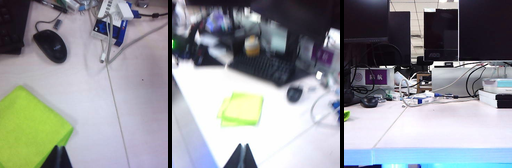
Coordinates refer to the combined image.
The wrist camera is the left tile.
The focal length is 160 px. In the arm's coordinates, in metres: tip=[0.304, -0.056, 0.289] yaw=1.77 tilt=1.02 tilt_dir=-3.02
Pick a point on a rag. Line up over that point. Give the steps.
Rag: pixel (18, 131)
Where the gripper would land: (50, 165)
Offset right in the image ≈ -0.072 m
Offset up in the image ≈ 0.058 m
Image right, in the arm's axes = (cos(yaw), sin(yaw)) = (cos(1.77), sin(1.77)) = (-0.198, 0.980)
Image up, in the arm's axes = (-sin(yaw), cos(yaw)) = (-0.980, -0.198)
Move = offset right · image right + offset up · image up = -0.072 · (-0.198, 0.980) + 0.058 · (-0.980, -0.198) = (-0.043, -0.082) m
New position = tip + move = (0.304, -0.056) + (-0.043, -0.082) = (0.261, -0.138) m
Length of the move = √((-0.043)² + (-0.082)²) = 0.093 m
Lined up before moving (within 0.02 m)? 0.093 ≥ 0.02, so no
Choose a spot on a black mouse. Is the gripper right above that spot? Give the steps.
Black mouse: pixel (50, 45)
Where the gripper would land: (50, 165)
Offset right in the image ≈ -0.028 m
Offset up in the image ≈ 0.265 m
Image right, in the arm's axes = (cos(yaw), sin(yaw)) = (cos(1.77), sin(1.77)) = (-0.198, 0.980)
Image up, in the arm's axes = (-sin(yaw), cos(yaw)) = (-0.980, -0.198)
Move = offset right · image right + offset up · image up = -0.028 · (-0.198, 0.980) + 0.265 · (-0.980, -0.198) = (-0.254, -0.080) m
New position = tip + move = (0.304, -0.056) + (-0.254, -0.080) = (0.050, -0.136) m
Length of the move = √((-0.254)² + (-0.080)²) = 0.266 m
Lined up (within 0.02 m)? 0.266 ≥ 0.02, so no
